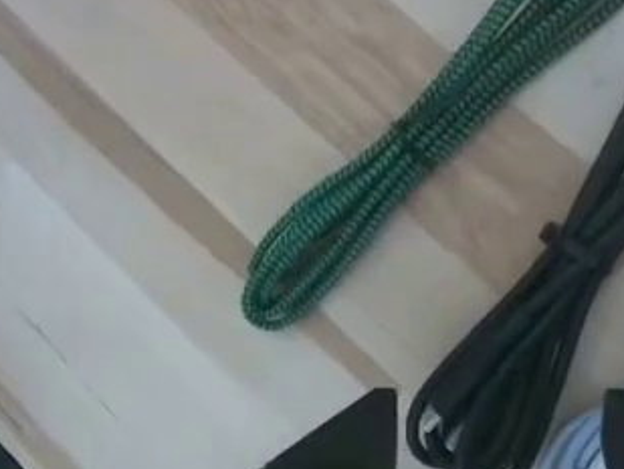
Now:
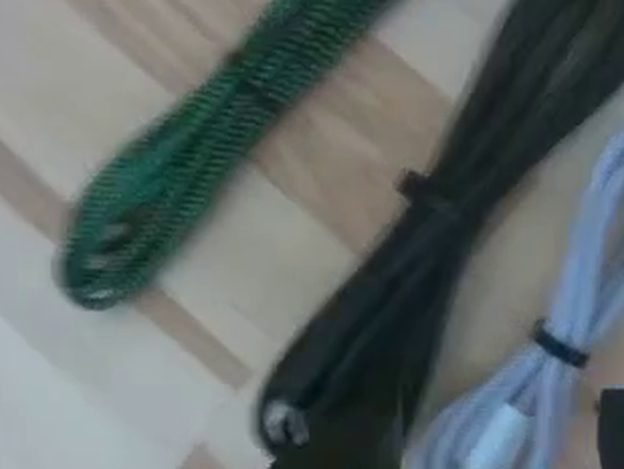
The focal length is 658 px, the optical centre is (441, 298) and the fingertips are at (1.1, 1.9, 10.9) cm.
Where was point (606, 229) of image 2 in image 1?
out of view
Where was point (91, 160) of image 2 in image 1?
[271, 206]
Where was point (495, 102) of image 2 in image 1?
out of view
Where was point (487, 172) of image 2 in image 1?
[618, 224]
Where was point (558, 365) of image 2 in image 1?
out of view
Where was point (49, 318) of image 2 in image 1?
[227, 335]
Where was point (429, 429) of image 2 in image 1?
[557, 438]
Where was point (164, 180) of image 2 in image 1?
[336, 226]
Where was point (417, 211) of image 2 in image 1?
[554, 255]
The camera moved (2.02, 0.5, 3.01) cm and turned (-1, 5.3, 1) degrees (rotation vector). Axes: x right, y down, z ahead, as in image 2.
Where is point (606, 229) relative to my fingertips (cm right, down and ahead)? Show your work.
Match in image 1: out of view, so can't triangulate
Depth by eye ≈ 14.3 cm
Right of the camera = (x − centre x) × depth ÷ focal length = (606 − 441) × 14.3 ÷ 658 = 3.6 cm
Down from the camera = (y − centre y) × depth ÷ focal length = (229 − 298) × 14.3 ÷ 658 = -1.5 cm
Offset = (right, down, depth) − fingertips = (3.6, -1.5, 14.3) − (1.1, 1.9, 10.9) = (2.5, -3.4, 3.4) cm
Between the fingers? no
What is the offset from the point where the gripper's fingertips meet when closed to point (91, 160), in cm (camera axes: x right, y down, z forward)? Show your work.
Match in image 1: (271, 206)
Lens distortion: small
Without the rotation = (271, 206) rotated by (1, -5.3, -1) degrees = (202, 195)
Parallax in x = 202 − 91 = 111 px
Pixels from centre = 202 − 441 = -239 px
Depth = (focal length × move right − pixels from centre × move ahead) ÷ parallax = (658 × 2.02 − (-239) × 3.01) ÷ 111 = (1329.16 − (-719.39)) ÷ 111 = 2048.55 ÷ 111 = 18.5 cm
Right of the camera = (x − centre x) × depth ÷ focal length = (91 − 441) × 18.5 ÷ 658 = -9.8 cm
Down from the camera = (y − centre y) × depth ÷ focal length = (160 − 298) × 18.5 ÷ 658 = -3.9 cm
Offset = (right, down, depth) − fingertips = (-9.8, -3.9, 18.5) − (1.1, 1.9, 10.9) = (-10.9, -5.8, 7.6) cm
Between the fingers? no
